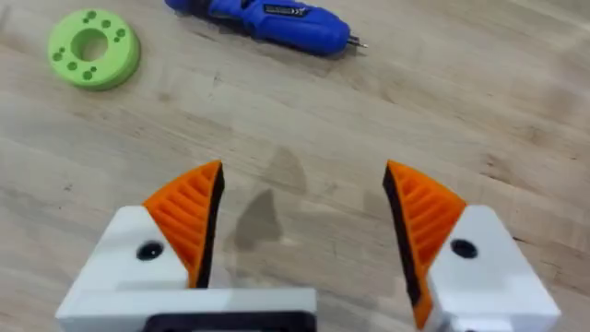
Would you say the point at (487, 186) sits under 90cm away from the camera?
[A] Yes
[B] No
[A]

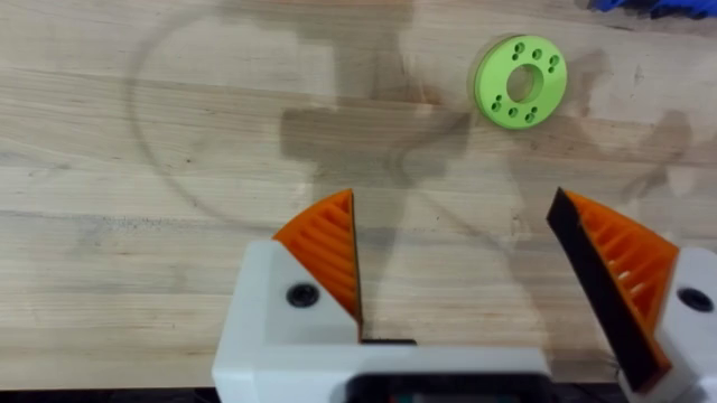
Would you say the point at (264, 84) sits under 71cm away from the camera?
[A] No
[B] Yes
[B]

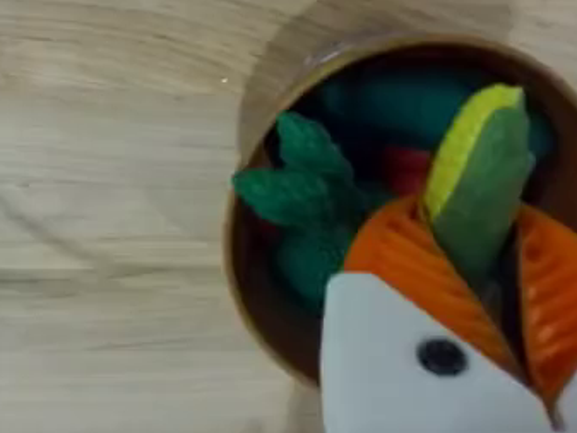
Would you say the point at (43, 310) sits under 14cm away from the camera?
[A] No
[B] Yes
[A]

